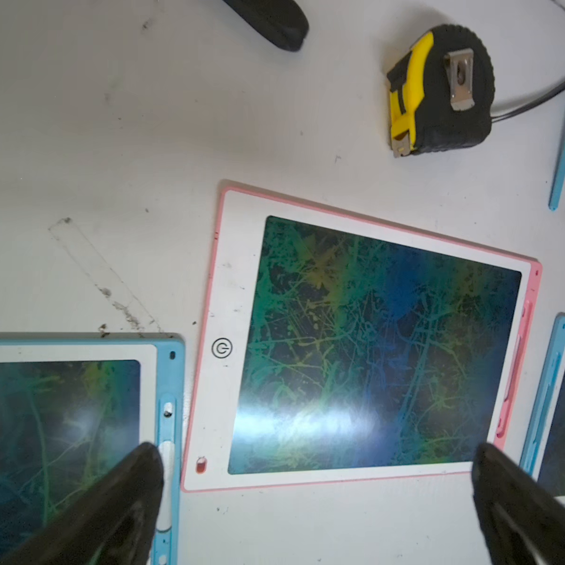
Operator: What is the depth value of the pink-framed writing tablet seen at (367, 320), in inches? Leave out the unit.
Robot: 9.5
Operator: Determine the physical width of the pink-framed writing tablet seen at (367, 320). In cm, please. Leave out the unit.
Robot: 19.1
